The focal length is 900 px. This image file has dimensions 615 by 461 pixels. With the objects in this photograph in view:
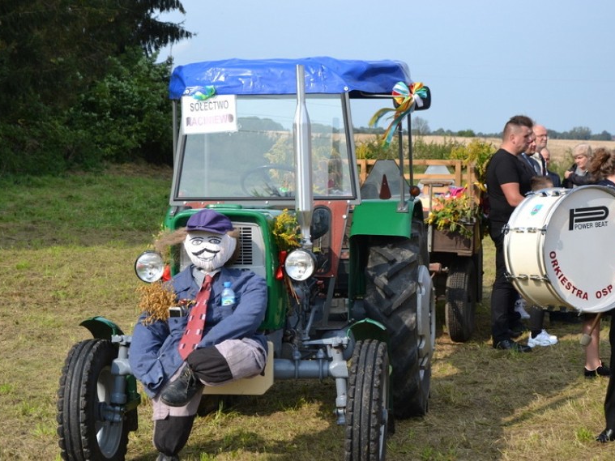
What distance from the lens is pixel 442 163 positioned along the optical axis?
8499 millimetres

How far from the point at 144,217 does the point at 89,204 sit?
1425 mm

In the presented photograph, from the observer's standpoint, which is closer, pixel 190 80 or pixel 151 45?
pixel 190 80

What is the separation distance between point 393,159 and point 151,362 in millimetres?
3045

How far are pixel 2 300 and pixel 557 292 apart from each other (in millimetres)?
6122

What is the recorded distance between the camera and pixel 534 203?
4.90m

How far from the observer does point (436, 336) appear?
830 cm

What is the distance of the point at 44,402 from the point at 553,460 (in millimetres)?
3181

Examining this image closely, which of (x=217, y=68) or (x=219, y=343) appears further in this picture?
(x=217, y=68)

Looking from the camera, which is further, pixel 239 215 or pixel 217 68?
pixel 217 68

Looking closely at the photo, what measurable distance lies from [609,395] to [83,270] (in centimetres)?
695

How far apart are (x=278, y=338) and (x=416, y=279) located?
114 centimetres

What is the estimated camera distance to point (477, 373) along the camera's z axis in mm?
6820

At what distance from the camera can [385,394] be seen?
4.48 meters

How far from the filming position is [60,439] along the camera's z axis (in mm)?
4233

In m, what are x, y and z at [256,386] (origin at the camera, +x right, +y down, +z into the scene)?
(-0.25, 0.75, 4.34)

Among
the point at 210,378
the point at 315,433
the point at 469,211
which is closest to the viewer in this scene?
the point at 210,378

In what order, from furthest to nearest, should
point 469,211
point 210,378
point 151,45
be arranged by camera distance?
1. point 151,45
2. point 469,211
3. point 210,378

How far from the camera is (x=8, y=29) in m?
18.5

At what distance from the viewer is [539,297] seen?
489 centimetres

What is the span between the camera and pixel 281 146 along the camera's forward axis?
18.8ft

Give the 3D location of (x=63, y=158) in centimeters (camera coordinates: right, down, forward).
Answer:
(-628, -186, 2317)

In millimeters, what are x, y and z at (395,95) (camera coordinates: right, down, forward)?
(544, -841, 5616)
